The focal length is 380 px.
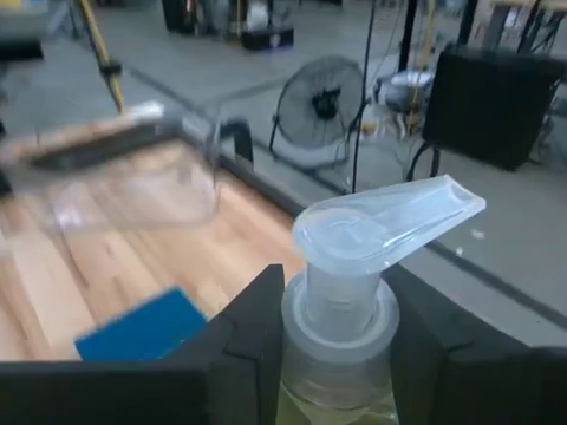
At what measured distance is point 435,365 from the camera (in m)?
0.06

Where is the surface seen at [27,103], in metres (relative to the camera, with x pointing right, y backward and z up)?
(-2.015, -3.038, 0.861)

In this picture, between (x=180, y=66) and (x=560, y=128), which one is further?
(x=180, y=66)

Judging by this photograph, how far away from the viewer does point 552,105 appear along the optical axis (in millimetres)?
2144

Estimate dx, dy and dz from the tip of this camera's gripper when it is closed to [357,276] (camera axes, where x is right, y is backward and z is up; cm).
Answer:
(0.1, 3.6, 0.7)

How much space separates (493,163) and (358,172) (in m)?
0.80

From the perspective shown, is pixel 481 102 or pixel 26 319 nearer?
pixel 26 319

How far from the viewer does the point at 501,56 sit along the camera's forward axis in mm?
2079

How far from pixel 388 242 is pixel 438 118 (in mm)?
2506

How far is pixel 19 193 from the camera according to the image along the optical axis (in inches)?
21.83

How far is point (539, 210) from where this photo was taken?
188.5cm

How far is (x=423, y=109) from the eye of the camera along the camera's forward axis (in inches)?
102.53

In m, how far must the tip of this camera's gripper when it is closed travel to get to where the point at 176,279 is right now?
0.34

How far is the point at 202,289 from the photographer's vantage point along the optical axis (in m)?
0.41

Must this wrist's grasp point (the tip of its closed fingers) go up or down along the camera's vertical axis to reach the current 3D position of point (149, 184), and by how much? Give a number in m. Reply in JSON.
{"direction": "up", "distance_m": 0.060}

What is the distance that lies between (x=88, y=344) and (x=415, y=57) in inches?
139.19

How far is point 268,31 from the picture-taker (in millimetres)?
4151

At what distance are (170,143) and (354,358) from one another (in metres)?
0.65

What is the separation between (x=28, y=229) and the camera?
49.2 centimetres

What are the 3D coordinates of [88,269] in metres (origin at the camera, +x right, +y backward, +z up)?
(-0.220, -0.434, -0.065)

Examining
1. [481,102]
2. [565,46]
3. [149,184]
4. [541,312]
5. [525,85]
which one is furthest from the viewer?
[565,46]

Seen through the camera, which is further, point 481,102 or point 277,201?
point 481,102

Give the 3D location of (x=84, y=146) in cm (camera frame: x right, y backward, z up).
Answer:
(-33.0, -64.0, 10.9)

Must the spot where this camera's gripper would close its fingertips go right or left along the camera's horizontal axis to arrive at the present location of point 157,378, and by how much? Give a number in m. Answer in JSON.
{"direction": "left", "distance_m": 0.024}

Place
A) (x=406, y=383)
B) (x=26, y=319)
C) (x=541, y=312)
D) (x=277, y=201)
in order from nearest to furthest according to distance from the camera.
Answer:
(x=406, y=383)
(x=26, y=319)
(x=277, y=201)
(x=541, y=312)

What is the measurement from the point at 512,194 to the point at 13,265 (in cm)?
218.6
